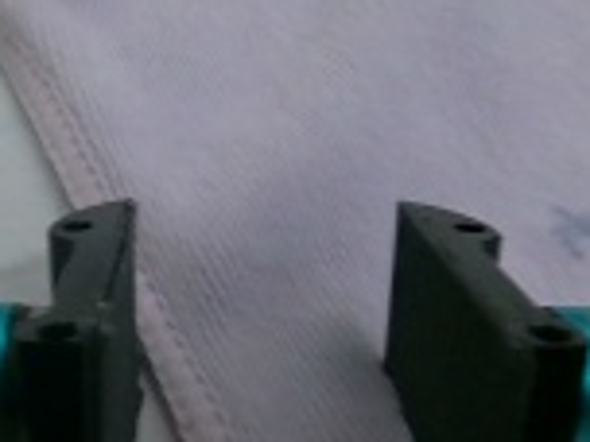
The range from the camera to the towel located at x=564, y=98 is 14.2 cm.
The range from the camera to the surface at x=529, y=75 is 14.4 cm.
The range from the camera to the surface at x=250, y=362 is 9.5 cm.
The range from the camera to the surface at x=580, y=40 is 15.5 cm.
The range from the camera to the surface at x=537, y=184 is 12.6 cm.
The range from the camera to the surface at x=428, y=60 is 14.0 cm.
